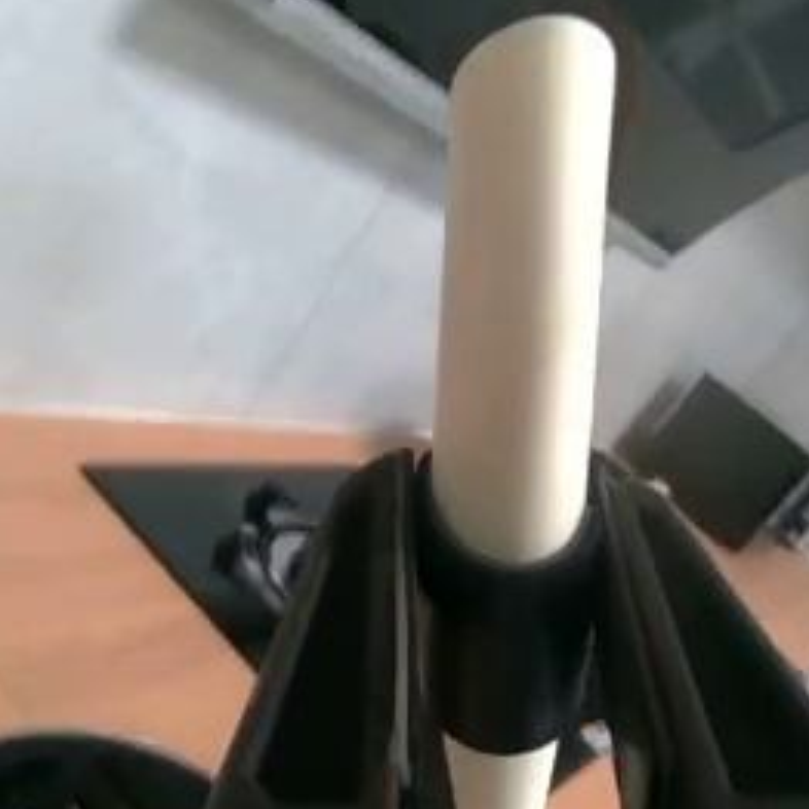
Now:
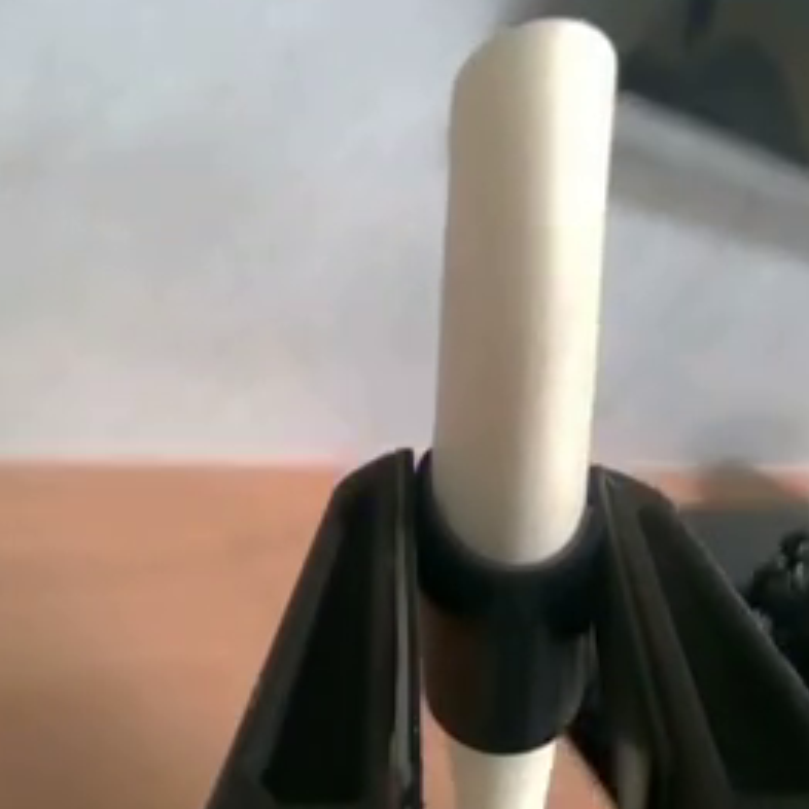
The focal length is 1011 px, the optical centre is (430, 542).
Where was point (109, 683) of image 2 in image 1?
out of view
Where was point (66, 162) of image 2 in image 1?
out of view
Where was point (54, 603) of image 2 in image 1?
out of view
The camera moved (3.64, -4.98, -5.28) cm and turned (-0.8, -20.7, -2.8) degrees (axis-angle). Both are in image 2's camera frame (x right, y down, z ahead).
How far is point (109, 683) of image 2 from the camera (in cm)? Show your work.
Same point in image 1: out of view, so can't triangulate
Estimated depth ≈ 61.7 cm
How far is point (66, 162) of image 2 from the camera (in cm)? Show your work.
Same point in image 1: out of view, so can't triangulate
Estimated depth ≈ 61.7 cm
